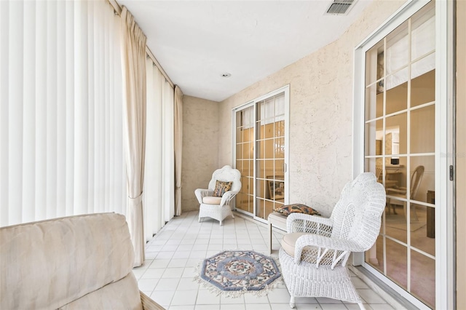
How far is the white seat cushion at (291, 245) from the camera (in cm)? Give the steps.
Endpoints: (306, 233), (291, 256)
True span ≈ 25.6 cm
Span in the image = √((306 - 291)² + (256 - 233)²) = 27 px
Focal length ≈ 190 px
Depth = focal length × true span / span in the image = 190 × 25.6 / 27 = 180.1 cm
